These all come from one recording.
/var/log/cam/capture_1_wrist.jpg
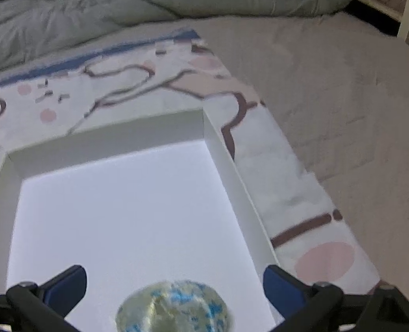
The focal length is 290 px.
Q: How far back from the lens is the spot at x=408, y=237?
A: about 0.304 m
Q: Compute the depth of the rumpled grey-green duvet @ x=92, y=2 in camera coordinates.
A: about 0.675 m
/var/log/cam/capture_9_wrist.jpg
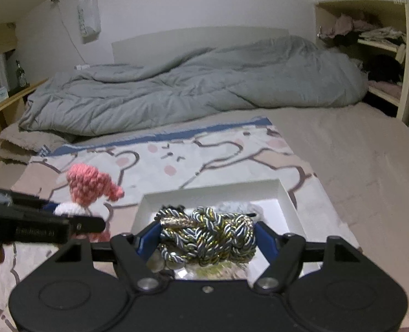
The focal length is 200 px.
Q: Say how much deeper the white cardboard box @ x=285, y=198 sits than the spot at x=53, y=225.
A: about 0.221 m
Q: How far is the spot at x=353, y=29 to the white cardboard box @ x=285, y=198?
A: about 1.249 m
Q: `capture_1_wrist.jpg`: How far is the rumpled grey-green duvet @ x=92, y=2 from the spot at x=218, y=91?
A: about 0.514 m
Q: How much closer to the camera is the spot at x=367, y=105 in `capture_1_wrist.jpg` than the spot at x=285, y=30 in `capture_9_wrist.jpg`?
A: 0.569 m
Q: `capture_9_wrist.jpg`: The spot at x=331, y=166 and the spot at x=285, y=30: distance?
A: about 1.105 m
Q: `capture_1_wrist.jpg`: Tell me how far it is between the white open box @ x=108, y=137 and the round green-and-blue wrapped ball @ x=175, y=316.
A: about 0.238 m
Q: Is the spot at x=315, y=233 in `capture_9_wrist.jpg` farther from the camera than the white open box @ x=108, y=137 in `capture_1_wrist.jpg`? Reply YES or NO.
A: NO
